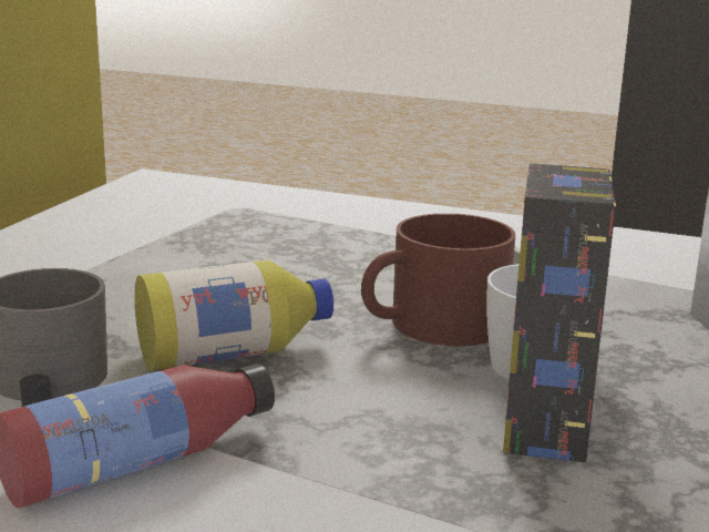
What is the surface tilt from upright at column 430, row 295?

0°

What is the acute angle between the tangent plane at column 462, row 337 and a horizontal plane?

90°

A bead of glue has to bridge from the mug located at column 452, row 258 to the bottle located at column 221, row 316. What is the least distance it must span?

1 inch

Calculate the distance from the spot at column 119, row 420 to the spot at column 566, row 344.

10 inches

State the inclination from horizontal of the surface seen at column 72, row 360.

88°

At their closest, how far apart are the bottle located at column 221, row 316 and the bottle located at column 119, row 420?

2 inches

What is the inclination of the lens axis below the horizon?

20°

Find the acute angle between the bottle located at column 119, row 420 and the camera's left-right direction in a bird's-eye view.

36°

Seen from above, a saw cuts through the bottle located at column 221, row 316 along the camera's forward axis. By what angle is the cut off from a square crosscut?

23°

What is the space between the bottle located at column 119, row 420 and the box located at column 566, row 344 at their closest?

6 inches

